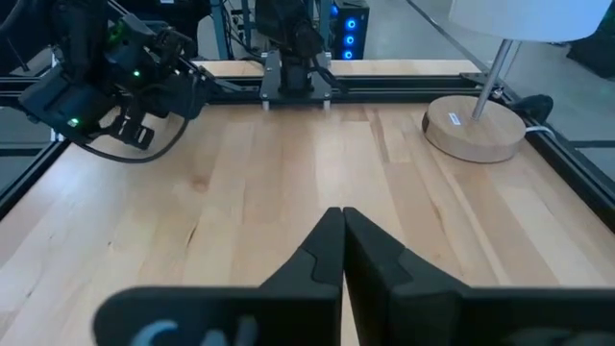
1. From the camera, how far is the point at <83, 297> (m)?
The depth is 0.294 m.
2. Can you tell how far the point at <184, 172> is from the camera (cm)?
That's 42.8 cm.
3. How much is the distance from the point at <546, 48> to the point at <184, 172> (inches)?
172.3 in
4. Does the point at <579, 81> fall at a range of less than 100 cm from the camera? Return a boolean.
false
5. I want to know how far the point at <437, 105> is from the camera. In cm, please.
Roughly 51.9 cm.
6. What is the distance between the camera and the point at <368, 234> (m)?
The depth is 0.081 m.
